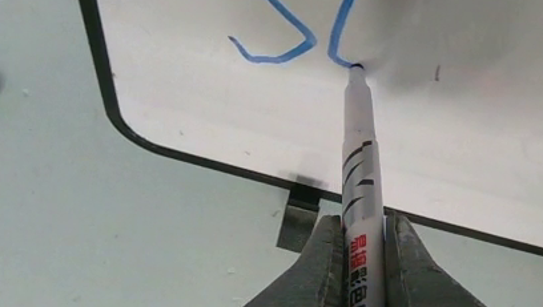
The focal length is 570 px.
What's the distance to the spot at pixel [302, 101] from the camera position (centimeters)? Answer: 20
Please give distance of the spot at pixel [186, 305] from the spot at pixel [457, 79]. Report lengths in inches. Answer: 6
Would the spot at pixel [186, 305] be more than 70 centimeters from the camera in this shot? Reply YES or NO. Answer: NO.
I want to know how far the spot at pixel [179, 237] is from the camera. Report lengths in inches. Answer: 10
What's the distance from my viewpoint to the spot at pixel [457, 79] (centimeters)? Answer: 17
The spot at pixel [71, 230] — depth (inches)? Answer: 11
